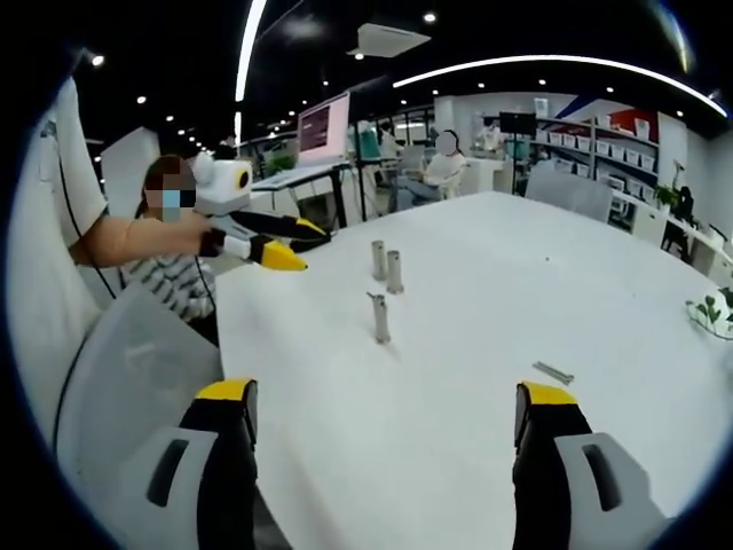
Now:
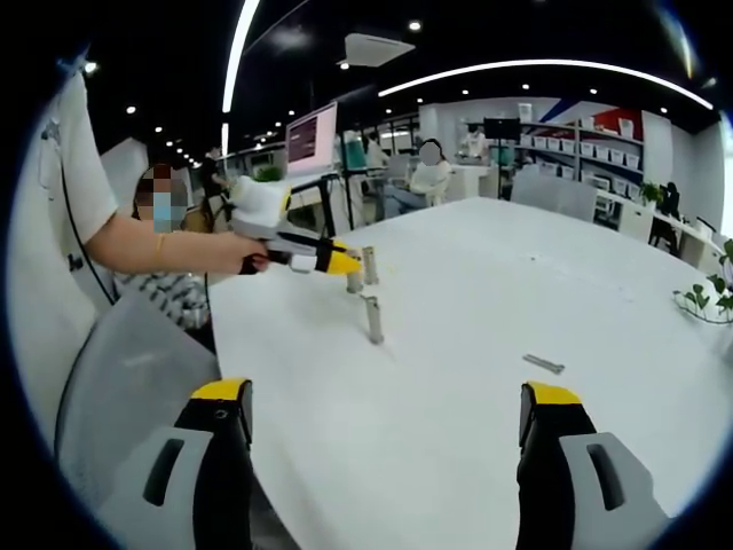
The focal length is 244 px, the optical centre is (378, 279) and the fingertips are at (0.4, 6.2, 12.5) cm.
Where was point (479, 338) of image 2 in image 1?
[488, 342]
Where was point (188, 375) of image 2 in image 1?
[191, 369]
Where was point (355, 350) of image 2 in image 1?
[361, 348]
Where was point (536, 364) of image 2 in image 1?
[547, 373]
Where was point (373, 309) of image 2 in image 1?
[380, 308]
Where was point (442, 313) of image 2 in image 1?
[451, 313]
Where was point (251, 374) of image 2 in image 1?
[256, 373]
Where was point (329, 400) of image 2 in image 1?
[332, 402]
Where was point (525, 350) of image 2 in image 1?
[533, 356]
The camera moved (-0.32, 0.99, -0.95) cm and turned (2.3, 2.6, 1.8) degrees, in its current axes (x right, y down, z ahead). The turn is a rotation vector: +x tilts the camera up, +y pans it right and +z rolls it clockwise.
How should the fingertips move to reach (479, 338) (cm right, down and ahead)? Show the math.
In image 1: (488, 342)
Lens distortion: too large to triangulate
Estimated depth ≈ 28.0 cm
Right of the camera ≈ 12.6 cm
Down from the camera ≈ 7.4 cm
Offset = (right, down, depth) - fingertips = (12.6, 7.4, 28.0) - (0.4, 6.2, 12.5) = (12.2, 1.2, 15.5) cm
Between the fingers? no
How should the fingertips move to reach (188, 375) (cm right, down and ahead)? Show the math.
In image 1: (191, 369)
Lens distortion: too large to triangulate
Estimated depth ≈ 21.9 cm
Right of the camera ≈ -24.0 cm
Down from the camera ≈ 12.1 cm
Offset = (right, down, depth) - fingertips = (-24.0, 12.1, 21.9) - (0.4, 6.2, 12.5) = (-24.4, 5.9, 9.4) cm
Between the fingers? no
